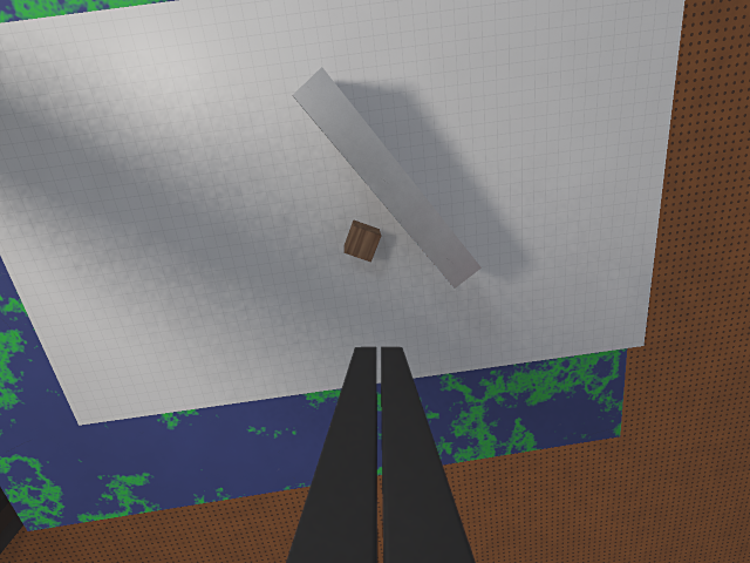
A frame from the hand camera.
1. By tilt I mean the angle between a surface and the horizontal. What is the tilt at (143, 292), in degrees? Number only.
0
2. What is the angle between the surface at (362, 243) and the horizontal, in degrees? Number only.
0
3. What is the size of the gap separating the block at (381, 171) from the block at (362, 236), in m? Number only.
0.023
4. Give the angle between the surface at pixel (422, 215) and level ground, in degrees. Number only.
0
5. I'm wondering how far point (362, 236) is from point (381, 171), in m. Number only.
0.093
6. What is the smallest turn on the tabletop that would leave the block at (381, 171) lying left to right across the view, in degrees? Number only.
50
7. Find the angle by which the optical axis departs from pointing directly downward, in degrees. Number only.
21
